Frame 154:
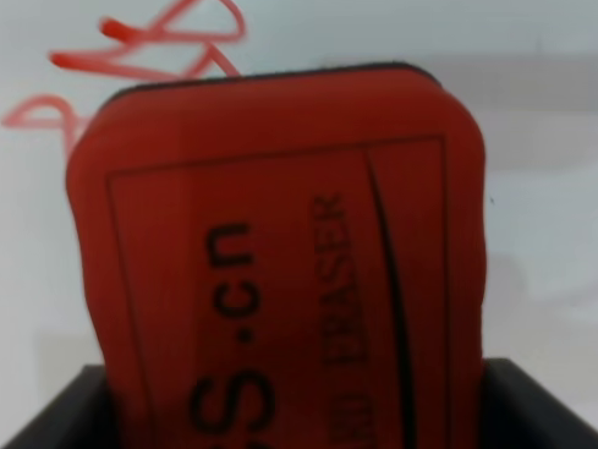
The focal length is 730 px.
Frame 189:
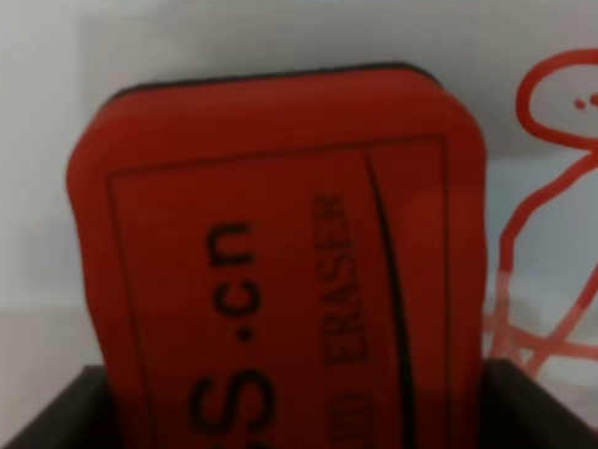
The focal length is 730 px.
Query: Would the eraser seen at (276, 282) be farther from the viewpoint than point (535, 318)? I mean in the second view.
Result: No.
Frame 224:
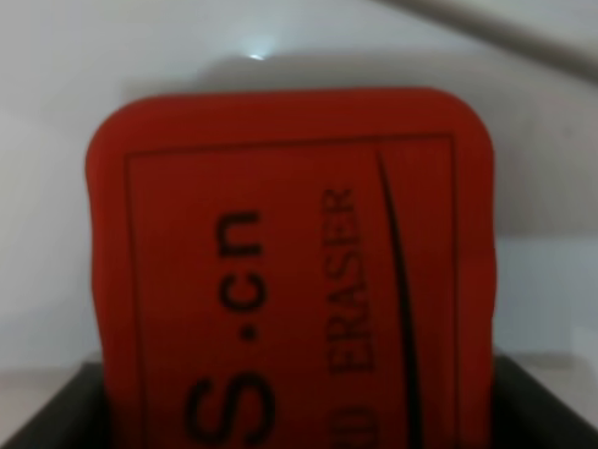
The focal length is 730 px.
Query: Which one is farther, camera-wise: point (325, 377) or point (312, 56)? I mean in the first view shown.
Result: point (312, 56)
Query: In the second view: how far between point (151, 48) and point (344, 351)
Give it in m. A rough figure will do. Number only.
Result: 0.06
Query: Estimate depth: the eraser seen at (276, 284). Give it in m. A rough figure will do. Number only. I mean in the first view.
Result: 0.11
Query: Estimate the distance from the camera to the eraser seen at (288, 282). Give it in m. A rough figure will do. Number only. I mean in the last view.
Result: 0.10
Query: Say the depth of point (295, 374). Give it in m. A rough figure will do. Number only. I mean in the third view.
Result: 0.10
